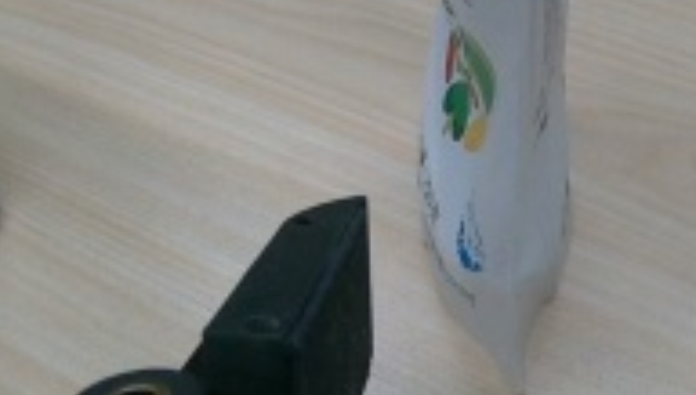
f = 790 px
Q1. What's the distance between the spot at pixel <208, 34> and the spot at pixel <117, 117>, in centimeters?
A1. Around 5.0 cm.

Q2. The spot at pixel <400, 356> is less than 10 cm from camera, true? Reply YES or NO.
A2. NO

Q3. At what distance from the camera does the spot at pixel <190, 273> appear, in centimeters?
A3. The depth is 22.1 cm.

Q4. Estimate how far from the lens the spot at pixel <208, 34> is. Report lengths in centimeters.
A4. 30.1 cm, roughly.

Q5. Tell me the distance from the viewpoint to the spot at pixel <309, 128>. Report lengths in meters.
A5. I'd estimate 0.257 m.

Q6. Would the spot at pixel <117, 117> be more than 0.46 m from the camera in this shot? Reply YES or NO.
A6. NO

